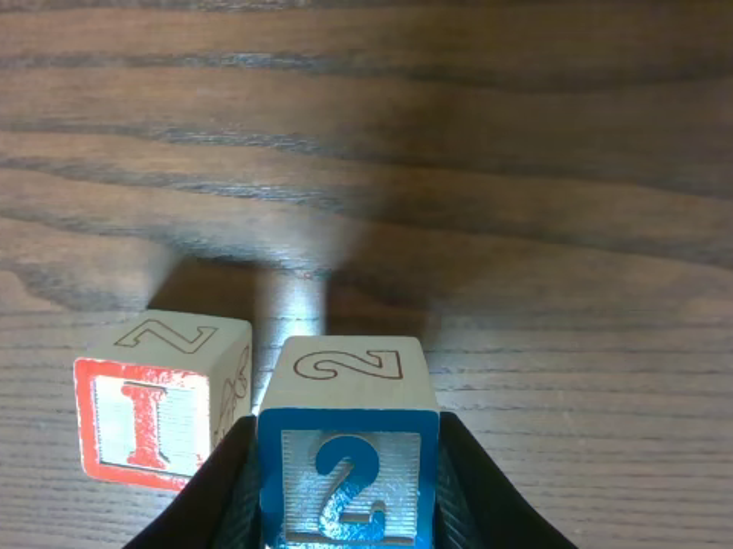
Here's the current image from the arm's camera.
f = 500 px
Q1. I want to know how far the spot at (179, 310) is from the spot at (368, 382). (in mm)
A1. 64 millimeters

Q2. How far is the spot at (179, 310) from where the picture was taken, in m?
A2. 0.128 meters

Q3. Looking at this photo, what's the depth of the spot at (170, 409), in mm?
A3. 101 millimeters

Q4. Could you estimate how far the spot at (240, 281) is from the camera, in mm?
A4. 125 millimeters

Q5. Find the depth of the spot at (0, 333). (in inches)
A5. 5.3 inches

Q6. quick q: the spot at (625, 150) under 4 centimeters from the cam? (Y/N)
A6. N

